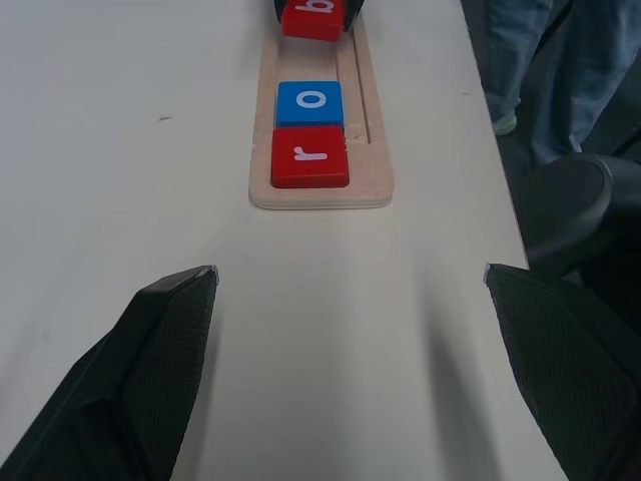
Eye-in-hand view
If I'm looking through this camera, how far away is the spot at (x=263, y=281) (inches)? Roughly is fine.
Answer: 6
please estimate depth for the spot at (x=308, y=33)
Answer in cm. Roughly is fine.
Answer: 20
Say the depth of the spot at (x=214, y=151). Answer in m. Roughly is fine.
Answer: 0.18
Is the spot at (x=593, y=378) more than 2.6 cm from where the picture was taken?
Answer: Yes
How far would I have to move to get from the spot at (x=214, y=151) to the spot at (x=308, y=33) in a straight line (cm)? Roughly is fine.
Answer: 8
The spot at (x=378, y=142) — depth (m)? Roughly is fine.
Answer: 0.18
